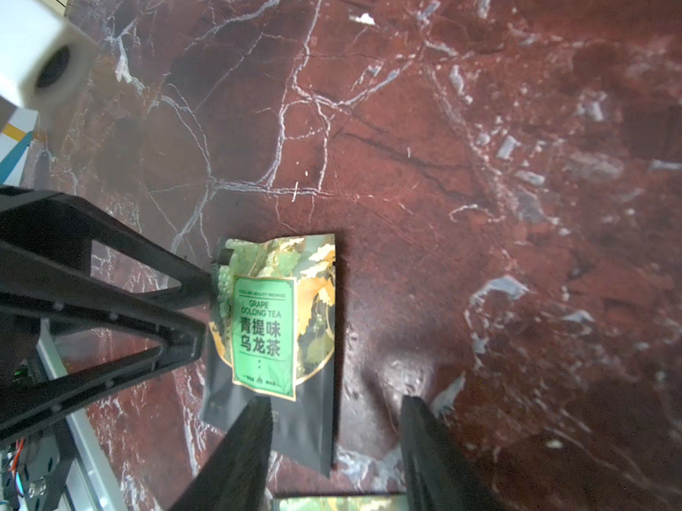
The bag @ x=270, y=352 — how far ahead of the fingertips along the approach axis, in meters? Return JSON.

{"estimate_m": 0.039}

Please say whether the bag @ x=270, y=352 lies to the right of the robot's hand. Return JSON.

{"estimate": false}

